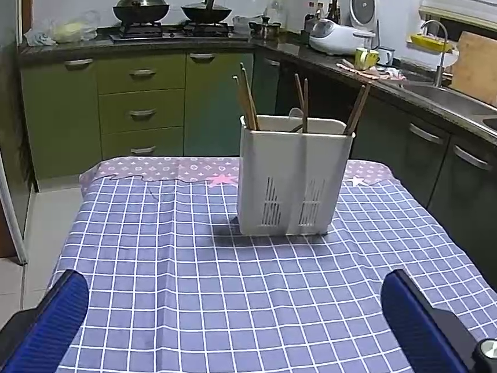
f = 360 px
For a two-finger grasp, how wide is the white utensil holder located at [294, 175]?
~5.5 inches.
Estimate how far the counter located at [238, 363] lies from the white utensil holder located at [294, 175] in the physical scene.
~9.6 inches.
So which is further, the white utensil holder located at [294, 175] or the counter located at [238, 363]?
The white utensil holder.
